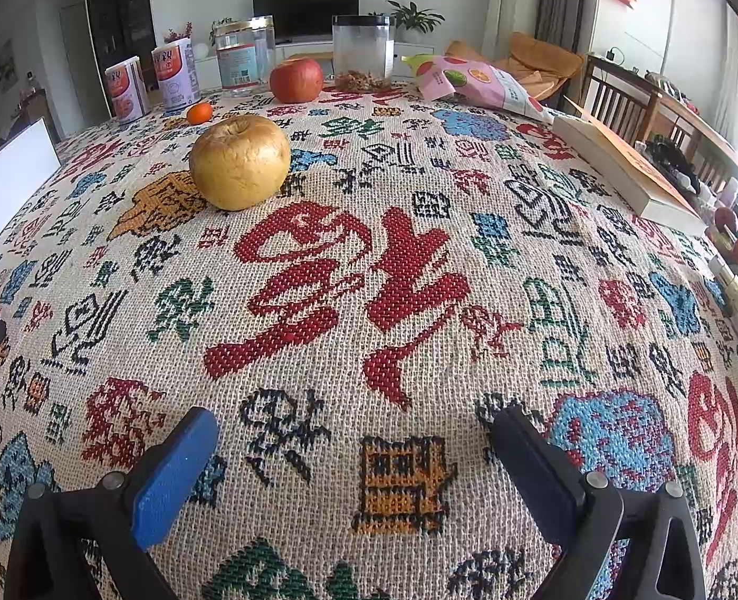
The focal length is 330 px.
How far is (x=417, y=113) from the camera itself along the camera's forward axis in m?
0.324

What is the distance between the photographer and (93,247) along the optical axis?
0.571ft

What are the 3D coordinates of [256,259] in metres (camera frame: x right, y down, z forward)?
(-0.059, -0.022, 0.162)

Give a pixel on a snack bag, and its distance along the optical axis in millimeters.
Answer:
[475, 83], 336 millimeters

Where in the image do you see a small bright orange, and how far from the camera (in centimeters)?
(199,112), 30.9 centimeters

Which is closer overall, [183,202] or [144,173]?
[183,202]

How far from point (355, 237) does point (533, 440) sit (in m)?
0.133

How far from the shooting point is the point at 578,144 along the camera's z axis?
305mm

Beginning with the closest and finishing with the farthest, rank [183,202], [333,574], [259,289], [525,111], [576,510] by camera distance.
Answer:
[576,510] → [333,574] → [259,289] → [183,202] → [525,111]

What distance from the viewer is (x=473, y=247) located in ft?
0.570

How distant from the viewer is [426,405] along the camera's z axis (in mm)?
115

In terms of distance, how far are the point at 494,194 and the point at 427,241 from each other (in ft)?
0.221

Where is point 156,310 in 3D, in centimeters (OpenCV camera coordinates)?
(-10.7, 0.4, 13.9)

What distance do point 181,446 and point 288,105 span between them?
0.397 meters

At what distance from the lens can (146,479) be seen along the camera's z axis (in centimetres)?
5.7

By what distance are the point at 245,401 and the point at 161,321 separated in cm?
6.5

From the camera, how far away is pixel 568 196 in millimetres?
226

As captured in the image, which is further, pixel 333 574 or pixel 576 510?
pixel 333 574

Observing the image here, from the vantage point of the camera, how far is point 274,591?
0.225 ft

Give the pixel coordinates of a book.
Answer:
(623, 165)

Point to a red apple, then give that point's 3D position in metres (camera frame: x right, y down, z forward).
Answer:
(296, 79), at (-0.083, -0.265, 0.316)

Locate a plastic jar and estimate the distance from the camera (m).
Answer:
[363,51], 0.345 m

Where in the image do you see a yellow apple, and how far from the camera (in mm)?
[240, 162], 158 mm
